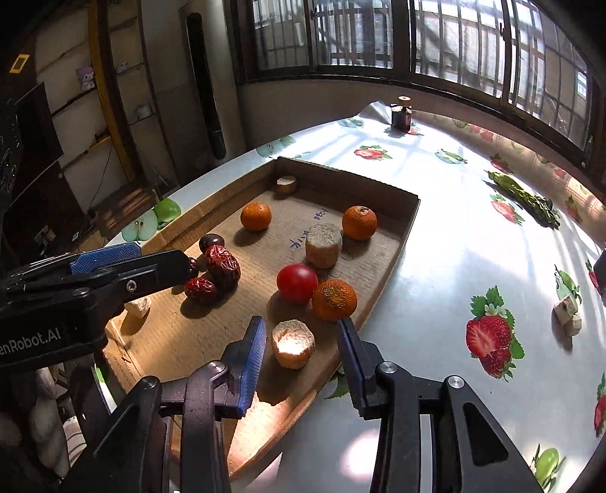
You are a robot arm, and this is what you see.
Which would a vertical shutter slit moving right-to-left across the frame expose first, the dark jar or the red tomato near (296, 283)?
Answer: The dark jar
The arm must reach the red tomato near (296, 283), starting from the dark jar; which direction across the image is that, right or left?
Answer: Left
